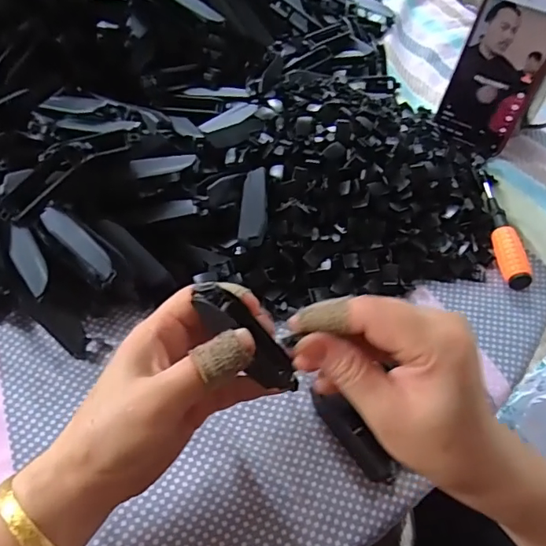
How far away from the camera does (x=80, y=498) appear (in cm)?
22.3

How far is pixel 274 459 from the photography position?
1.010 ft

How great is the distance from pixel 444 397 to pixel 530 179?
14.25 inches

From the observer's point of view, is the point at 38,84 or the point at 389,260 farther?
the point at 38,84

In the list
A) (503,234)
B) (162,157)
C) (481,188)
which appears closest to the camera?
(162,157)

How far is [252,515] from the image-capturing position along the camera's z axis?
0.287m

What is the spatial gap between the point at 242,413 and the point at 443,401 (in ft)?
0.502

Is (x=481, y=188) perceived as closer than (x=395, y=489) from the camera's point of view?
No

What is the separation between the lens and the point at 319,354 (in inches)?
8.94

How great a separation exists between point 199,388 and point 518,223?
1.154 feet

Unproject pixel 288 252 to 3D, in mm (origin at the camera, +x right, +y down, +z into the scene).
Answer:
(12, -16, 376)

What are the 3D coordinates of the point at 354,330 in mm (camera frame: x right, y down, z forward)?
(37, 26, 222)

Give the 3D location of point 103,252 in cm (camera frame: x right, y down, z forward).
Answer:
(-11.6, -1.4, 33.7)

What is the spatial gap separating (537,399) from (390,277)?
76.9 centimetres

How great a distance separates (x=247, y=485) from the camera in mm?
296

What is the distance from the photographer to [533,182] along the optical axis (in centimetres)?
48.5

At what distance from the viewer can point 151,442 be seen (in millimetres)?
224

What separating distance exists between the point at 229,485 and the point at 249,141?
26.8cm

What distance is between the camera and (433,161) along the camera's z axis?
43.5 centimetres

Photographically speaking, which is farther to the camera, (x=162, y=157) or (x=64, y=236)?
(x=162, y=157)

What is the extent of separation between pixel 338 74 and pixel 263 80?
0.093 metres

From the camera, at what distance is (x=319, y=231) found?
15.29 inches

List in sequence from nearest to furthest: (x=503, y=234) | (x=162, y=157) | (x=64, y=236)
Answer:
1. (x=64, y=236)
2. (x=162, y=157)
3. (x=503, y=234)
